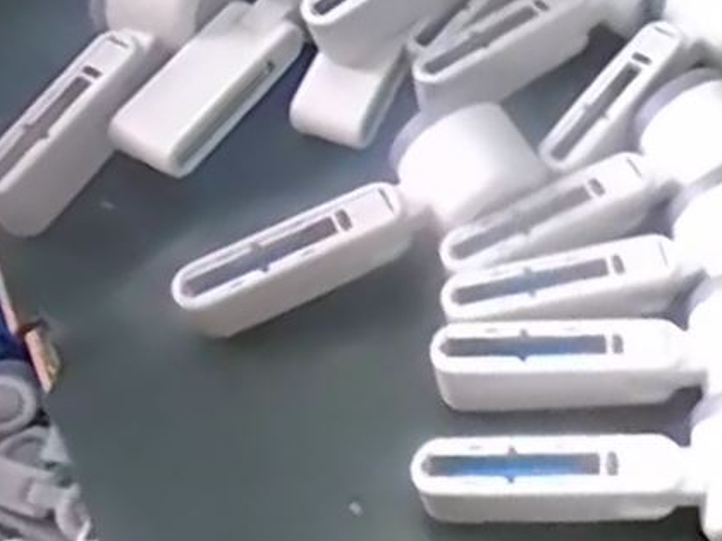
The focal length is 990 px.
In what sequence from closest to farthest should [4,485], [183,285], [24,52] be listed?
[183,285] → [24,52] → [4,485]

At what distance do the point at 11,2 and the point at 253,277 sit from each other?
1.227 feet

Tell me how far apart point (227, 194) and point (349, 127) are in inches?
2.63

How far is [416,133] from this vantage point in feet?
1.48

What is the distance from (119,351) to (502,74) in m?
0.22

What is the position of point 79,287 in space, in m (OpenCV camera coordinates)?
(-0.124, 0.007, 0.485)

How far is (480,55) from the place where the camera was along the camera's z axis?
0.48 meters

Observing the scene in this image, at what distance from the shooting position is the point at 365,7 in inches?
18.52

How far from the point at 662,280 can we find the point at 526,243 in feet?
0.20

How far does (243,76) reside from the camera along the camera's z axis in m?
0.49

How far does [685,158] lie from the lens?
43.5 centimetres

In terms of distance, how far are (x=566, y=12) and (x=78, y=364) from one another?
0.28 metres

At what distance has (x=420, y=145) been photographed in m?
0.45

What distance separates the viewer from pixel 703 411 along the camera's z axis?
0.38 metres

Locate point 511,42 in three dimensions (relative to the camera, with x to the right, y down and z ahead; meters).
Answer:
(0.074, -0.113, 0.482)

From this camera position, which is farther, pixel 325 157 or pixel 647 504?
pixel 325 157

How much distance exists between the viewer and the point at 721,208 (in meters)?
0.41

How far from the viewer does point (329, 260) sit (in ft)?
1.45

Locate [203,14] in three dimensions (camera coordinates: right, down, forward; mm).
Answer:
(-75, -126, 504)

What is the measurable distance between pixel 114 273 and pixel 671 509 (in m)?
0.27

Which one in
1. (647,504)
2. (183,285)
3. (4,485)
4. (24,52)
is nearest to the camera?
(647,504)

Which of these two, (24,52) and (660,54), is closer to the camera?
(660,54)

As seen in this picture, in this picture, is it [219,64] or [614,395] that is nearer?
[614,395]
